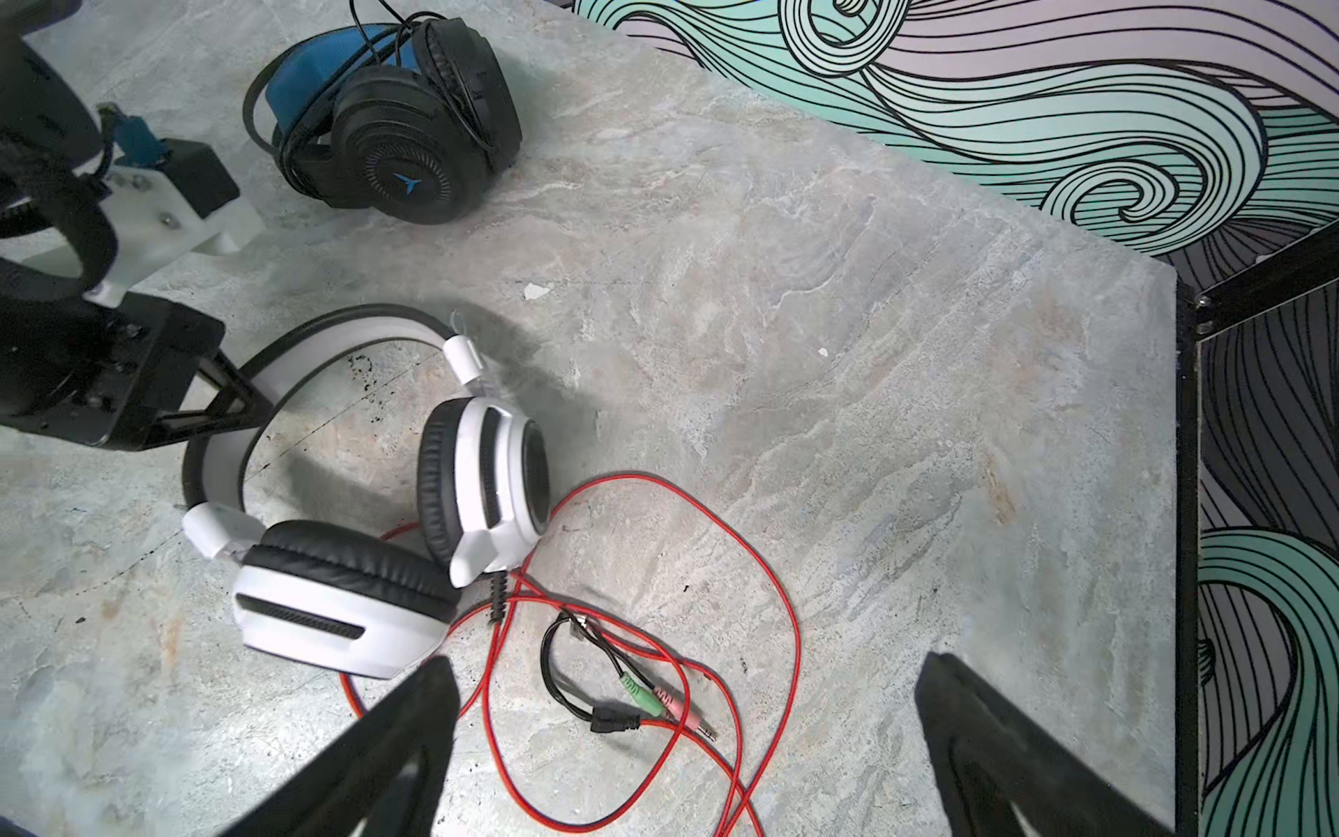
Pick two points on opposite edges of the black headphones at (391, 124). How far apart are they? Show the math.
Physical size ~ 17.7 cm
Endpoints: (272, 154), (509, 96)
Size in the image = sqrt((509 - 272)**2 + (154 - 96)**2) = 244 px
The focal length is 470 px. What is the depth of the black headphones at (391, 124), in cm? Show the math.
Depth = focal length * physical size / size in the image = 470 * 17.7 / 244 = 34.1 cm
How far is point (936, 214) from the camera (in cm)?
47.0
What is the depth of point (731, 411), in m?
0.375
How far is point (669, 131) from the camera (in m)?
0.469
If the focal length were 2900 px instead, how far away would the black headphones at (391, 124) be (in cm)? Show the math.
Depth = focal length * physical size / size in the image = 2900 * 17.7 / 244 = 210.4 cm
